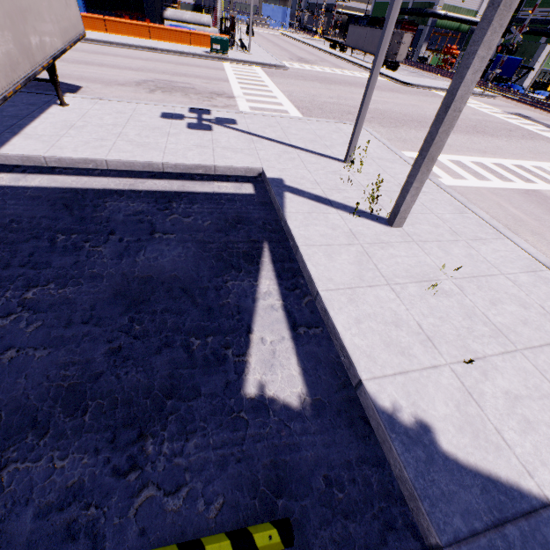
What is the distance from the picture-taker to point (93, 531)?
2.78 metres

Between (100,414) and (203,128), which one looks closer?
(100,414)

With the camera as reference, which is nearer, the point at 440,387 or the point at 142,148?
the point at 440,387

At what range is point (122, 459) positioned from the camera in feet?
10.5

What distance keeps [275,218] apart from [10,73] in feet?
21.4

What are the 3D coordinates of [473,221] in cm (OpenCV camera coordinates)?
(475, -128, 675)

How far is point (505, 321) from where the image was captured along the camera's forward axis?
14.3 ft

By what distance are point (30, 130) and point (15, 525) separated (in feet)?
27.7

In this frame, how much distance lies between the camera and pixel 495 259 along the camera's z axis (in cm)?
564

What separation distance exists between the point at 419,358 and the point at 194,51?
27.6m

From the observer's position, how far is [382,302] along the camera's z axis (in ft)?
14.1

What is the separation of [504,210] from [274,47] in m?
40.6

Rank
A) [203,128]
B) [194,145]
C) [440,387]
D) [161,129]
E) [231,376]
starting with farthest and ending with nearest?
[203,128]
[161,129]
[194,145]
[231,376]
[440,387]

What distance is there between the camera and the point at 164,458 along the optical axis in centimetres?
327

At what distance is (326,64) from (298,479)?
37.5 m

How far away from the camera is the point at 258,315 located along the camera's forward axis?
4.82 meters

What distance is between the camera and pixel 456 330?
4.08 meters

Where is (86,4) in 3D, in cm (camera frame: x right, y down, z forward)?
(-1809, -2593, 2705)

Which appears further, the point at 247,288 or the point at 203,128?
the point at 203,128

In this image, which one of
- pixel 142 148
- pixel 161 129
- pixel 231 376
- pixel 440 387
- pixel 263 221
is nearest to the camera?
pixel 440 387

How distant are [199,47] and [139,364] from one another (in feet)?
98.6

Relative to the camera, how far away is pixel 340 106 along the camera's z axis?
1556cm

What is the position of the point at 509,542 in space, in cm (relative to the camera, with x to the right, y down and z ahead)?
(199, 227, 238)
